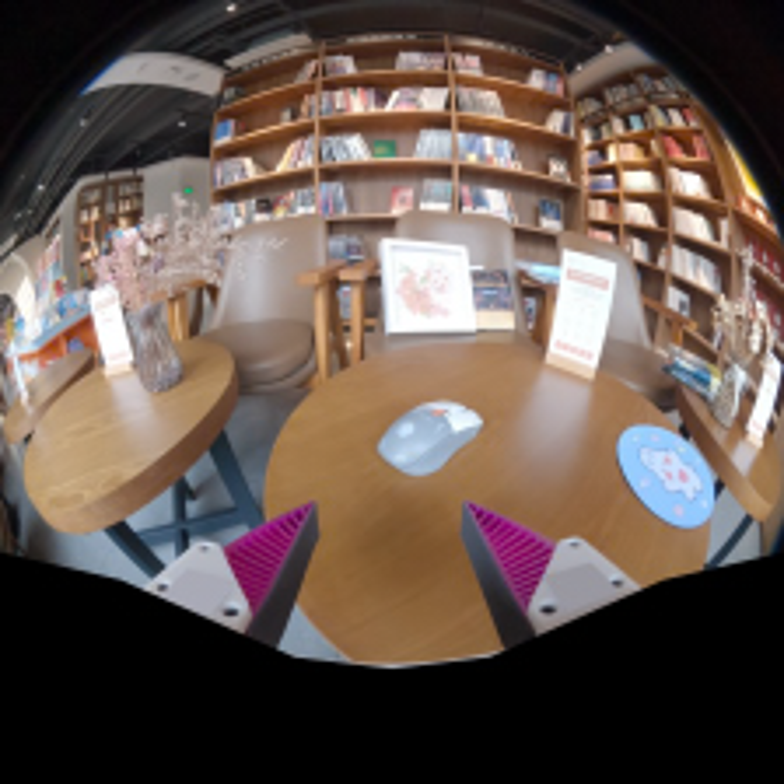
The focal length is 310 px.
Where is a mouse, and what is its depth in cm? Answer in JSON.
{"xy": [425, 435], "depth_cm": 30.0}
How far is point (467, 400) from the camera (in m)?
0.416
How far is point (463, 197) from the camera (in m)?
1.567
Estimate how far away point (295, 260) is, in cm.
104.5
